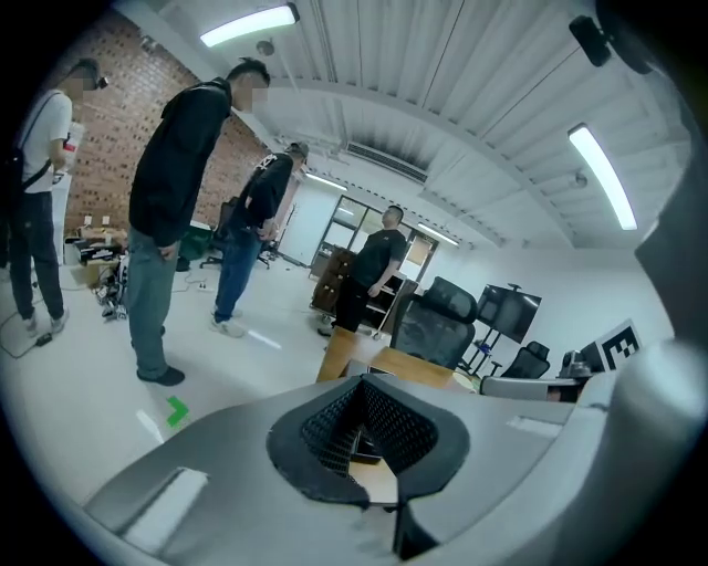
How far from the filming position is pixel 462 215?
270.4cm

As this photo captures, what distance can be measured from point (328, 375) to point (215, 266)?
8.727ft

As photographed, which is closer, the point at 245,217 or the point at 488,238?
the point at 245,217

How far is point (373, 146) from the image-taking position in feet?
7.449

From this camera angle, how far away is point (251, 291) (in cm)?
200.1

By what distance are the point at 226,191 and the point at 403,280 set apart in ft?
11.193

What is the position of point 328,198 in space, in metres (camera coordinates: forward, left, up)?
(4.278, 0.777, 2.404)

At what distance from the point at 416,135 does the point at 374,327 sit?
2683mm

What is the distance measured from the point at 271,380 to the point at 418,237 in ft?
14.519

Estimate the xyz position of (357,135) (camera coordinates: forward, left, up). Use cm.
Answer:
(211.9, -2.7, 237.4)

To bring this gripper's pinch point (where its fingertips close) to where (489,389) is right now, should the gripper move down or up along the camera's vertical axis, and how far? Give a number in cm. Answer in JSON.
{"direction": "down", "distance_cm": 6.4}

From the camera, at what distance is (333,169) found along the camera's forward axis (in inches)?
142.88

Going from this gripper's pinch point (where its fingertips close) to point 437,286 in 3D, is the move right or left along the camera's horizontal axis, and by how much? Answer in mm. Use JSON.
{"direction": "right", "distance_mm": 390}

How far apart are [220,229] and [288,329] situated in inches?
72.32

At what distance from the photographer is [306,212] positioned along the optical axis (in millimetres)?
4336

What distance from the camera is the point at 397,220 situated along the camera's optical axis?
1.538 m

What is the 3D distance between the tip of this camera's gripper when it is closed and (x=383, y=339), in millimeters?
2398

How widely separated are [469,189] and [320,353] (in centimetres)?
311.3

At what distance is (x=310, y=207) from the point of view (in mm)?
4314

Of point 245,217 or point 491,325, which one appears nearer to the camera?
point 245,217

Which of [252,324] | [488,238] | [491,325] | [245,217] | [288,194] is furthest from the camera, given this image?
[288,194]

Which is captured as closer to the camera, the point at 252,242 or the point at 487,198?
the point at 252,242

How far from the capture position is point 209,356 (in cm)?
88.3

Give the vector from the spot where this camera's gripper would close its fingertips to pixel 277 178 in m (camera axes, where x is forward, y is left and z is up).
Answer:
(0.746, 0.486, 0.701)

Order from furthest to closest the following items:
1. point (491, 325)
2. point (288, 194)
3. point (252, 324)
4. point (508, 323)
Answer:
1. point (288, 194)
2. point (491, 325)
3. point (508, 323)
4. point (252, 324)

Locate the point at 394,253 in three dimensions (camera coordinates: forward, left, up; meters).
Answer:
(1.446, -0.338, 0.281)

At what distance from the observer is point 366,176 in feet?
11.099
